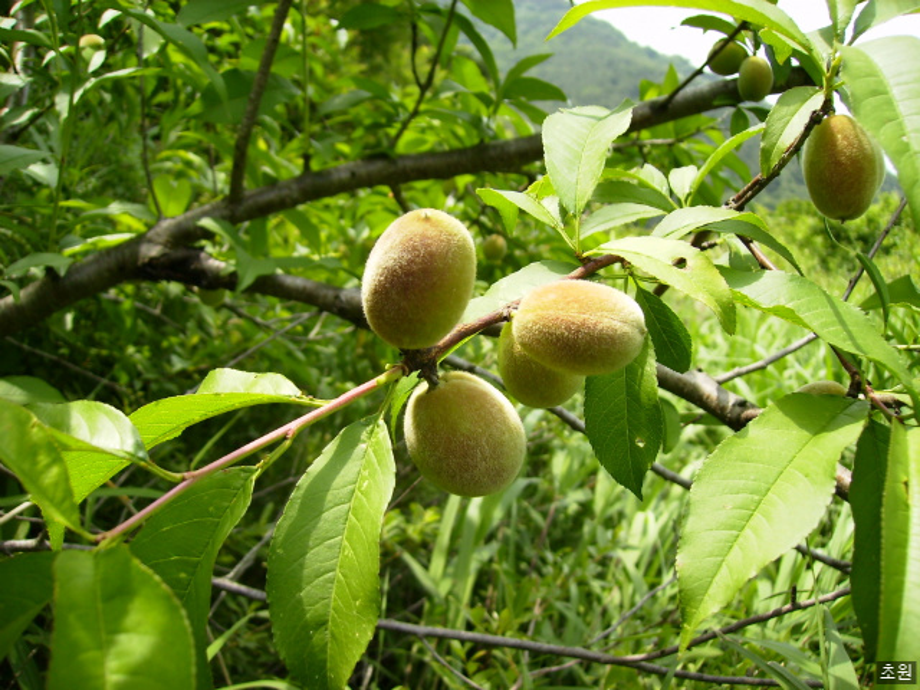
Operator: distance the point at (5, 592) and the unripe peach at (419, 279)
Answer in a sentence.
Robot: I'd say 12.7cm.
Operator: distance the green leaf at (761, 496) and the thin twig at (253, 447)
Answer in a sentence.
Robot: I'd say 13.7cm.
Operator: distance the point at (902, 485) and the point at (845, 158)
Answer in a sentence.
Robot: I'd say 15.1cm.
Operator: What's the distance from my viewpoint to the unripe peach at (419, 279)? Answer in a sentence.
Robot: That's 22.3cm.
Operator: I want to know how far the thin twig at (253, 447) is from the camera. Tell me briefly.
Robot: Around 21.5cm.
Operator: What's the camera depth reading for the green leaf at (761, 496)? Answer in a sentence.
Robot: It's 20.2cm away.
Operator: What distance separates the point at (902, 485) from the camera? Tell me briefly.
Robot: 17.5cm from the camera.
